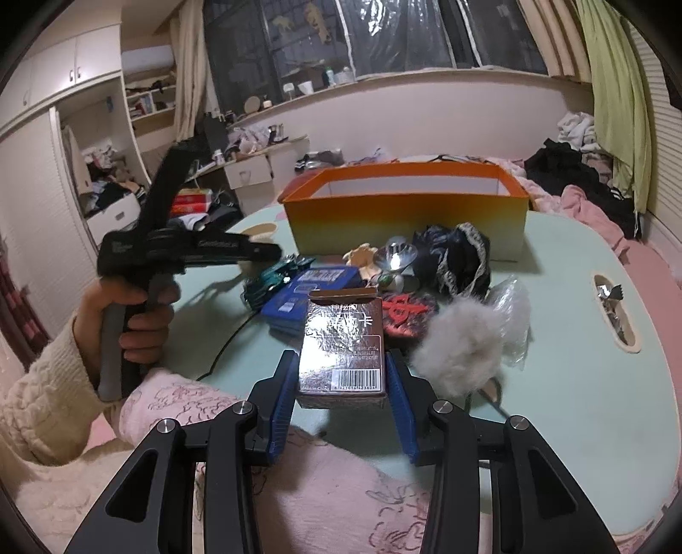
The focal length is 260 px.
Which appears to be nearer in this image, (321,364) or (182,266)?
(321,364)

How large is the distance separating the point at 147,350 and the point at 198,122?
2.249 metres

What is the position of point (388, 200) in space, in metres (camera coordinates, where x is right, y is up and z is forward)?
(0.041, 0.076, 0.213)

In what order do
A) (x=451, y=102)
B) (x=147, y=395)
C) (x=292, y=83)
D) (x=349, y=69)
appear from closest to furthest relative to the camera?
1. (x=147, y=395)
2. (x=451, y=102)
3. (x=349, y=69)
4. (x=292, y=83)

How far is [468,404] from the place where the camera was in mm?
126

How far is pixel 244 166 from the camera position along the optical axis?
136.8cm

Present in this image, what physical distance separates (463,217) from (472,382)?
0.481 ft

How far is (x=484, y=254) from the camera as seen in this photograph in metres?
0.132

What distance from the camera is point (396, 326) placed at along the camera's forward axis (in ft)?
0.483

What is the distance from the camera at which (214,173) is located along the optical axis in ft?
5.374

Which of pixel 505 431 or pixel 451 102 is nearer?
pixel 505 431

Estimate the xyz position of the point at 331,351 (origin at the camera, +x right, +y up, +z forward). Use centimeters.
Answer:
(-0.4, -2.7, 11.4)

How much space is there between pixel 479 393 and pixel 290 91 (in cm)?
195.3

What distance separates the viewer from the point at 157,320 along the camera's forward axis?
0.167 meters

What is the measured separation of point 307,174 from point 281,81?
3.481ft

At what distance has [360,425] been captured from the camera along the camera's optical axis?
0.131 meters

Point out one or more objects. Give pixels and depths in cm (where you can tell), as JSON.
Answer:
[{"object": "orange box", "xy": [405, 212], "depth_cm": 21.5}, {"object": "green toy car", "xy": [273, 277], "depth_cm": 21.9}, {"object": "blue tin", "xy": [307, 290]}, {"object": "red disc", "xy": [405, 310], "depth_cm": 15.1}, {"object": "brown carton", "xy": [343, 336], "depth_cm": 11.8}, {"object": "white fur ball", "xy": [460, 345], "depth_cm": 11.6}]

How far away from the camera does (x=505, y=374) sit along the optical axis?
0.133m
